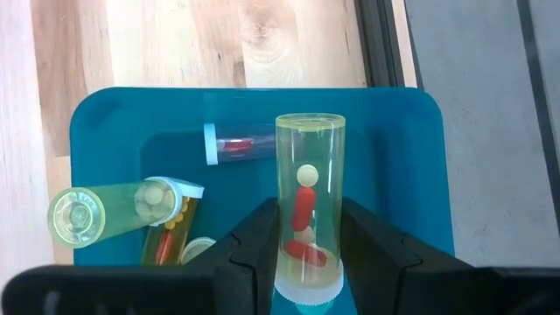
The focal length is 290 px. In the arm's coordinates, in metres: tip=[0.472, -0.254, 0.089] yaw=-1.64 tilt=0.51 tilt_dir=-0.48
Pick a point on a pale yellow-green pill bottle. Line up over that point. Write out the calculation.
Pale yellow-green pill bottle: at (308, 166)
Going straight down, the gripper lands at: (308, 207)
Offset right in the image ~ -0.007 m
Offset up in the image ~ 0.014 m
Image right, in the arm's axes = (cos(yaw), sin(yaw)) = (cos(-1.64), sin(-1.64)) = (-0.069, -0.998)
Image up, in the arm's axes = (-sin(yaw), cos(yaw)) = (0.998, -0.069)
Move = offset right * image right + offset up * image up = -0.007 * (-0.069, -0.998) + 0.014 * (0.998, -0.069) = (0.014, 0.006) m
Goal = tip + move = (0.472, -0.254) + (0.014, 0.006) = (0.486, -0.248) m
Distance to move = sqrt(0.014**2 + 0.006**2) = 0.015 m
Already lined up (within 0.02 m)? 0.015 < 0.02, so yes
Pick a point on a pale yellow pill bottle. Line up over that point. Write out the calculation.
Pale yellow pill bottle: at (115, 210)
Going straight down, the gripper lands at: (308, 207)
Offset right in the image ~ -0.075 m
Offset up in the image ~ -0.002 m
Image right, in the arm's axes = (cos(yaw), sin(yaw)) = (cos(-1.64), sin(-1.64)) = (-0.069, -0.998)
Image up, in the arm's axes = (-sin(yaw), cos(yaw)) = (0.998, -0.069)
Move = offset right * image right + offset up * image up = -0.075 * (-0.069, -0.998) + (-0.002) * (0.998, -0.069) = (0.003, 0.075) m
Goal = tip + move = (0.472, -0.254) + (0.003, 0.075) = (0.475, -0.179) m
Distance to move = sqrt(0.003**2 + 0.075**2) = 0.075 m
Already lined up (within 0.02 m)? 0.075 >= 0.02, so no
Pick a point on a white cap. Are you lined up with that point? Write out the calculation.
White cap: at (305, 293)
Going straight down, the gripper lands at: (308, 207)
Offset right in the image ~ -0.004 m
Offset up in the image ~ -0.027 m
Image right, in the arm's axes = (cos(yaw), sin(yaw)) = (cos(-1.64), sin(-1.64)) = (-0.069, -0.998)
Image up, in the arm's axes = (-sin(yaw), cos(yaw)) = (0.998, -0.069)
Move = offset right * image right + offset up * image up = -0.004 * (-0.069, -0.998) + (-0.027) * (0.998, -0.069) = (-0.027, 0.006) m
Goal = tip + move = (0.472, -0.254) + (-0.027, 0.006) = (0.445, -0.248) m
Distance to move = sqrt((-0.027)**2 + 0.006**2) = 0.028 m
Lined up (within 0.02 m)? 0.028 >= 0.02, so no
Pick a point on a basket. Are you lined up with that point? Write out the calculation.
Basket: at (115, 114)
Going straight down, the gripper lands at: (308, 207)
Offset right in the image ~ -0.084 m
Offset up in the image ~ 0.042 m
Image right, in the arm's axes = (cos(yaw), sin(yaw)) = (cos(-1.64), sin(-1.64)) = (-0.069, -0.998)
Image up, in the arm's axes = (-sin(yaw), cos(yaw)) = (0.998, -0.069)
Move = offset right * image right + offset up * image up = -0.084 * (-0.069, -0.998) + 0.042 * (0.998, -0.069) = (0.048, 0.081) m
Goal = tip + move = (0.472, -0.254) + (0.048, 0.081) = (0.520, -0.173) m
Distance to move = sqrt(0.048**2 + 0.081**2) = 0.094 m
Lined up (within 0.02 m)? 0.094 >= 0.02, so no
